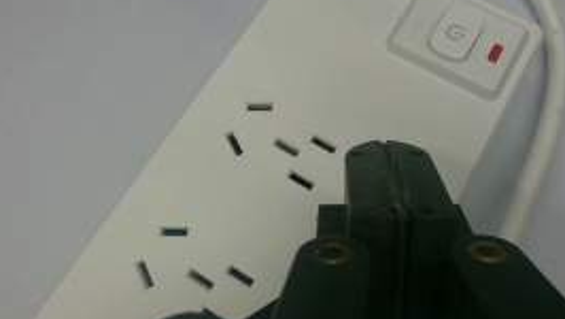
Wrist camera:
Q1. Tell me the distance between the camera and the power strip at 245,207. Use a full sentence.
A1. The depth of the power strip at 245,207 is 13.4 cm.

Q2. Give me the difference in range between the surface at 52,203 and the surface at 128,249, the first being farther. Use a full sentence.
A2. Taking the surface at 128,249 as the reference, the surface at 52,203 is farther away by 3.4 cm.

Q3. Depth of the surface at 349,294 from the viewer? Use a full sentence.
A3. The surface at 349,294 appears at a camera distance of 6.3 cm.

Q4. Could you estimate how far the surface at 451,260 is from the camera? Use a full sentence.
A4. In camera coordinates, the surface at 451,260 has a depth of 6.8 cm.

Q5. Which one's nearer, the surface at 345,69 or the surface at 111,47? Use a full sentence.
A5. Of the two, the surface at 345,69 and the surface at 111,47, the one nearest the camera is the surface at 345,69.

